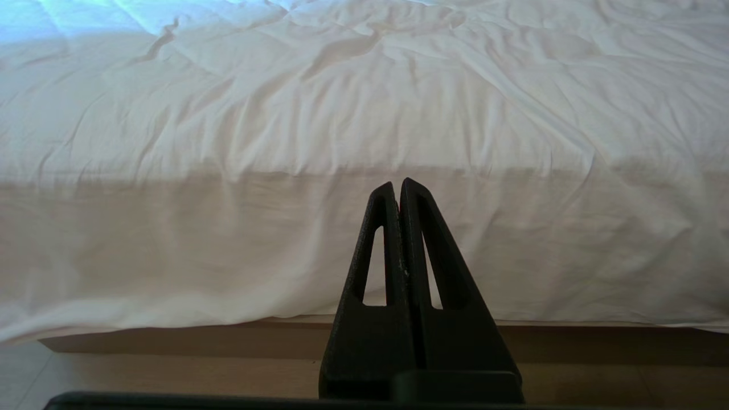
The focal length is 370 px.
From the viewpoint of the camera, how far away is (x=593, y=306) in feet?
1.43

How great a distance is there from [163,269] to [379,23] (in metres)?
0.45

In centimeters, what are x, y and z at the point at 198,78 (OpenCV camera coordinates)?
(-19.1, -15.0, 42.3)

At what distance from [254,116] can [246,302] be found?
21.7 cm

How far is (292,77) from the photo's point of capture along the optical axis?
0.40 m

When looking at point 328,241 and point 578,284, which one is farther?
point 578,284

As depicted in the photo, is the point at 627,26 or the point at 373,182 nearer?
the point at 373,182

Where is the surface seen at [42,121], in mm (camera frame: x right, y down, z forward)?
(-334, -91, 380)

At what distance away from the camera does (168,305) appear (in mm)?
466

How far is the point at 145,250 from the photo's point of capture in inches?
16.37

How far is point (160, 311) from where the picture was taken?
0.47m

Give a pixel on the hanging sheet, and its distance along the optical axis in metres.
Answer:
[228,245], 0.401 metres

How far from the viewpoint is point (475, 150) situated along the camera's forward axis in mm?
348

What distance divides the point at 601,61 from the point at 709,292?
28.2 centimetres

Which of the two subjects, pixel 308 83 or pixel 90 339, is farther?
pixel 90 339

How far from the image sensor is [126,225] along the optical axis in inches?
15.45

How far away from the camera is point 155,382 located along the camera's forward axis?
0.77 metres

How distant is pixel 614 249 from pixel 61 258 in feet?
2.03
